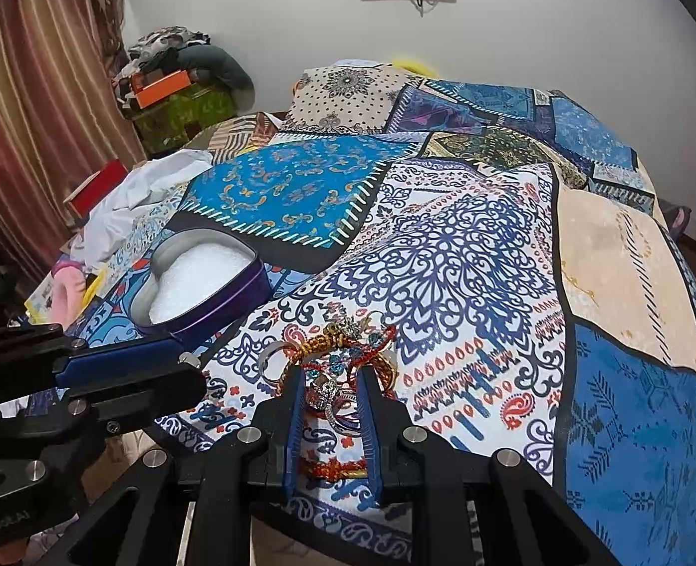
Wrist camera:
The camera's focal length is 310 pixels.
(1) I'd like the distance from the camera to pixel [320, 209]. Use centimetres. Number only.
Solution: 27.2
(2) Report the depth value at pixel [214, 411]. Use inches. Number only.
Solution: 4.6
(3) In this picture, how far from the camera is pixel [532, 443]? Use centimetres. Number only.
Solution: 9.4
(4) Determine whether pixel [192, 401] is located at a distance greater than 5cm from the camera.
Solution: yes
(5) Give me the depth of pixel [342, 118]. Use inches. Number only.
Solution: 20.7
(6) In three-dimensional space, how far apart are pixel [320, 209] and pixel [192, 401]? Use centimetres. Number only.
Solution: 20.9
